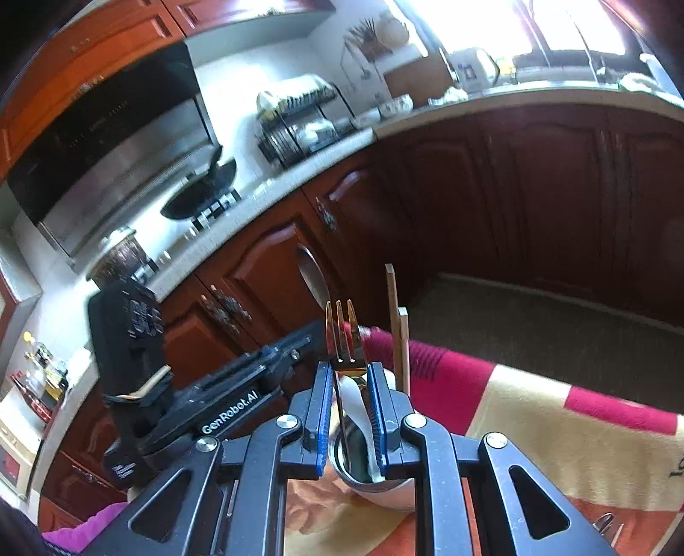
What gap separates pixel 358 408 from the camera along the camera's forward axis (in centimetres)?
20.2

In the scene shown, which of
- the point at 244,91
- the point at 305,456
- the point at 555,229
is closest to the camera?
the point at 305,456

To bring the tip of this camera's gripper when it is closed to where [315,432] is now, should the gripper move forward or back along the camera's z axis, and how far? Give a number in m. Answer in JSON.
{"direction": "back", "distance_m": 0.055}

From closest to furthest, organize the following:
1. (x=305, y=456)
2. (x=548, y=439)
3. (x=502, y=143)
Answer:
(x=305, y=456)
(x=548, y=439)
(x=502, y=143)

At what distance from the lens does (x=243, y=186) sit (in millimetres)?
1120

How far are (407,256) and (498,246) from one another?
39.4cm

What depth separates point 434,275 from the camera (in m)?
1.23

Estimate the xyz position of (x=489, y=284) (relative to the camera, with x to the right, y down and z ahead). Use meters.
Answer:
(0.631, -0.087, 1.026)

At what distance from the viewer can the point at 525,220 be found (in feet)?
2.23

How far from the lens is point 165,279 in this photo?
1.777 feet

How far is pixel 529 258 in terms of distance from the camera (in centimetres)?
76.6

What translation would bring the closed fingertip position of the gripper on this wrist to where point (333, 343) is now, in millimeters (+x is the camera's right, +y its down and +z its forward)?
(-6, -17, 1)

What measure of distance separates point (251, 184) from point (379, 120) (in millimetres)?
697

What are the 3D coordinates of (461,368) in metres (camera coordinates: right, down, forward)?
(0.134, 0.074, 0.275)

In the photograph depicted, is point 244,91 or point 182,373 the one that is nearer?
point 182,373

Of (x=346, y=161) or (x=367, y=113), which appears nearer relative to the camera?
(x=346, y=161)

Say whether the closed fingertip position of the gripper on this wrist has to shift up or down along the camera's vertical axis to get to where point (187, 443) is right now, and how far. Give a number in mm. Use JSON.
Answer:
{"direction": "down", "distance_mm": 23}

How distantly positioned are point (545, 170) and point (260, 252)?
2.812ft

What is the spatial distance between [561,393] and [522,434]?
5.9 centimetres

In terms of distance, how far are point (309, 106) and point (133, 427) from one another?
4.589ft

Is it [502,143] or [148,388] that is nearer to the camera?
[148,388]

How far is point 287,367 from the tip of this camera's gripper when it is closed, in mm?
33

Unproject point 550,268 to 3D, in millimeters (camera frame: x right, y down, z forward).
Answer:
(728, -125, 718)

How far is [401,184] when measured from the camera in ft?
3.10

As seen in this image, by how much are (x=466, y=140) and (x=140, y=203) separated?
4.114 ft

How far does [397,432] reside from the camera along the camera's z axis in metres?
0.07

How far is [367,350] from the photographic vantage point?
40.2 cm
